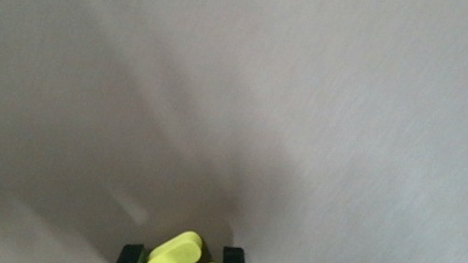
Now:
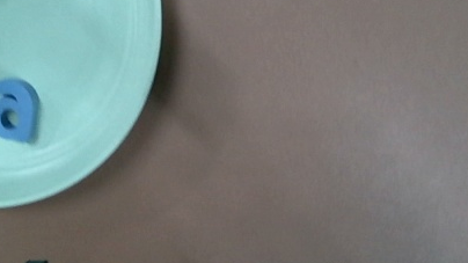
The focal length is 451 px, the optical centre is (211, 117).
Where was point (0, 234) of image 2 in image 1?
out of view
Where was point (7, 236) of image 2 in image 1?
out of view
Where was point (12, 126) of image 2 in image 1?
out of view
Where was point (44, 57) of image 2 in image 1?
out of view
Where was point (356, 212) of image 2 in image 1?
out of view
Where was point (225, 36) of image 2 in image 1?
out of view
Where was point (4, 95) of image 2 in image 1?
out of view
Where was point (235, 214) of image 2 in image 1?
out of view
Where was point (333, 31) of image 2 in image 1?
out of view
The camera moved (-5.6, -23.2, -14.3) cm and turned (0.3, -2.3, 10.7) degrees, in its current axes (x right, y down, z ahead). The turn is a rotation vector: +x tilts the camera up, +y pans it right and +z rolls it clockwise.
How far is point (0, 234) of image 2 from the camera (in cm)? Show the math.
Same point in image 1: out of view, so can't triangulate
Depth ≈ 27.1 cm
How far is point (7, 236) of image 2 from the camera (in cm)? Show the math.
Same point in image 1: out of view, so can't triangulate
Depth ≈ 27.1 cm
